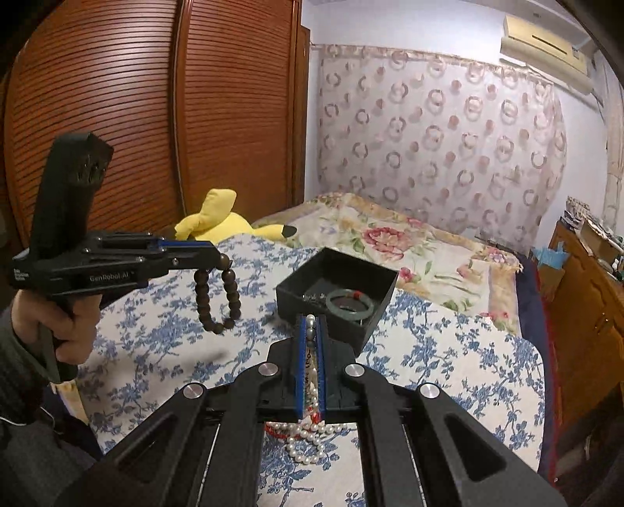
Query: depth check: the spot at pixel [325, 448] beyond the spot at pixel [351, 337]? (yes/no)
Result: no
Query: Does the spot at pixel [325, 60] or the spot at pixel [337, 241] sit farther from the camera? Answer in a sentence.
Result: Of the two, the spot at pixel [325, 60] and the spot at pixel [337, 241], the farther is the spot at pixel [325, 60].
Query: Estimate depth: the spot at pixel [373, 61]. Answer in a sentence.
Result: In this image, the depth of the spot at pixel [373, 61] is roughly 148.8 centimeters.
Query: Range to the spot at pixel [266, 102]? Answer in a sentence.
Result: From the viewpoint of this photo, the spot at pixel [266, 102] is 102.0 centimeters away.
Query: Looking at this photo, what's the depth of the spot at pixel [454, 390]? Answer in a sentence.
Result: Looking through the camera, the spot at pixel [454, 390] is about 22.7 centimeters away.
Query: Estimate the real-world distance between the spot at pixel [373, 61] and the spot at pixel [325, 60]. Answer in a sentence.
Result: A straight line from the spot at pixel [373, 61] to the spot at pixel [325, 60] would be 48.0 centimeters long.
